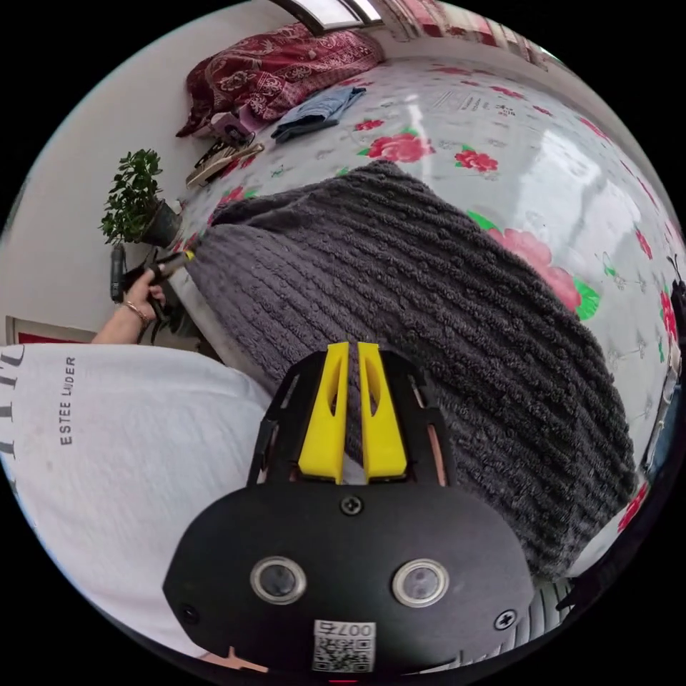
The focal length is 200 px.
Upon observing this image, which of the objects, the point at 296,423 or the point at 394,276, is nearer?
the point at 296,423

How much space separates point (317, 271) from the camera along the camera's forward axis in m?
0.244

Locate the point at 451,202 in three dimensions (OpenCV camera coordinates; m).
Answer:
(0.174, -0.238, 0.247)

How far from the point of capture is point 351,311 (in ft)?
0.711

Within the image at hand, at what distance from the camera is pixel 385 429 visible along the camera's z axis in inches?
2.77

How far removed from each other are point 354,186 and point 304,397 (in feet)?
1.001

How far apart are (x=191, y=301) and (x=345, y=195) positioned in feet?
1.665

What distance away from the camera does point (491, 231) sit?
0.221 m

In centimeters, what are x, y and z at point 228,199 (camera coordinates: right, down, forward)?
(-38.6, -50.2, 49.2)

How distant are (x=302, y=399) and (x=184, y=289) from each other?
69.2 centimetres

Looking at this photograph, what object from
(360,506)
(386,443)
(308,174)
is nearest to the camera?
(360,506)

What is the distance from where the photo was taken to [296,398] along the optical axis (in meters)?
0.084

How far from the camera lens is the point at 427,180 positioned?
0.265 m

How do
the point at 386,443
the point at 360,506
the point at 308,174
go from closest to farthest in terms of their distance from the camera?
1. the point at 360,506
2. the point at 386,443
3. the point at 308,174

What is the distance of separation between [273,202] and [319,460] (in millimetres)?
424

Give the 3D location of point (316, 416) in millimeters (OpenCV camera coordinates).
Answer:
(-11, 26, 77)

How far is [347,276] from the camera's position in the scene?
0.225 m

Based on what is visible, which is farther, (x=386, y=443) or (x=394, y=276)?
(x=394, y=276)

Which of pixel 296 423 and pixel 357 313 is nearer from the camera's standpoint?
pixel 296 423

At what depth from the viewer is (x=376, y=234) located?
0.218 metres

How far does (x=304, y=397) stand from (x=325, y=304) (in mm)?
162

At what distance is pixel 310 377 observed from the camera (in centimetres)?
9.5

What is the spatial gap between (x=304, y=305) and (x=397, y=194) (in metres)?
0.192
